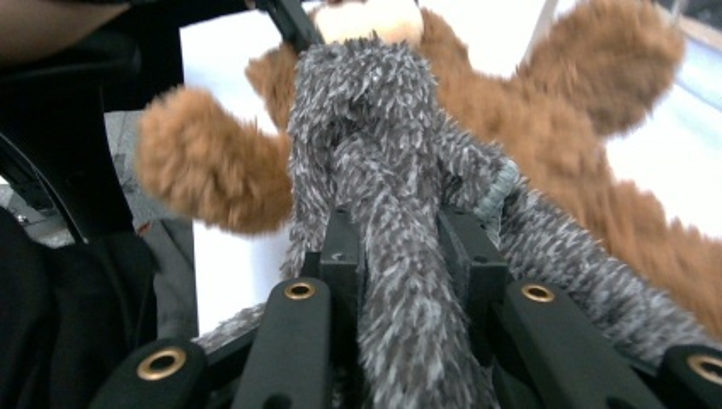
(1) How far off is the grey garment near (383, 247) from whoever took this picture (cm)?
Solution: about 7.7cm
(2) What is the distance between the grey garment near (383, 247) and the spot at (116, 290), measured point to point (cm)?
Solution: about 30.2cm
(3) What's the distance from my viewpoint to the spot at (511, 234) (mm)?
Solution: about 98mm
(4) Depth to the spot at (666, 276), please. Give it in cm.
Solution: about 10.7cm
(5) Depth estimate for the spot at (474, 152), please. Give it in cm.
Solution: about 9.8cm
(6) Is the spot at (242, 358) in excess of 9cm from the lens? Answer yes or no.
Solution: no
